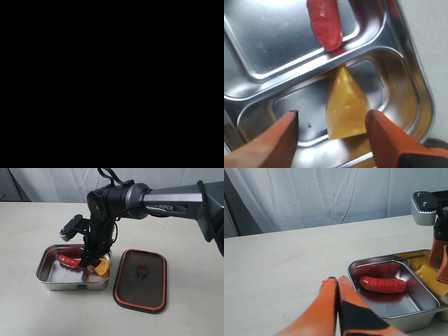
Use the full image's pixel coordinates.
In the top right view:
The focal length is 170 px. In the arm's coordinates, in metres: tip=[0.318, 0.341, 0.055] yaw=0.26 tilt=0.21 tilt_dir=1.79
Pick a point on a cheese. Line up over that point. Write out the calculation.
Cheese: at (346, 105)
Where the gripper would land: (334, 112)
Error right in the image: about 0.009 m
Error up in the image: about 0.007 m
Image right, in the arm's axes = (cos(yaw), sin(yaw)) = (cos(0.26), sin(0.26)) = (0.966, 0.257)
Image up, in the arm's axes = (-sin(yaw), cos(yaw)) = (-0.257, 0.966)
Move = error right * image right + error up * image up = 0.009 * (0.966, 0.257) + 0.007 * (-0.257, 0.966) = (0.007, 0.009) m
New position = tip + move = (0.318, 0.341) + (0.007, 0.009) = (0.325, 0.350) m
Distance to move = sqrt(0.007^2 + 0.009^2) = 0.011 m
Lined up before the move (within 0.02 m)? 0.011 < 0.02, so yes
